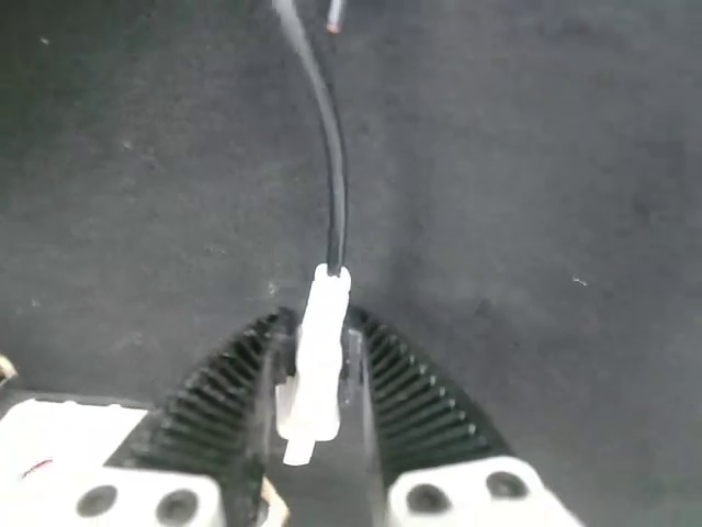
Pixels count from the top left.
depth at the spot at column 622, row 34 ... 12 cm
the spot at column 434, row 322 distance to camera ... 15 cm
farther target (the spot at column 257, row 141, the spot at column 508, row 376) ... the spot at column 508, row 376
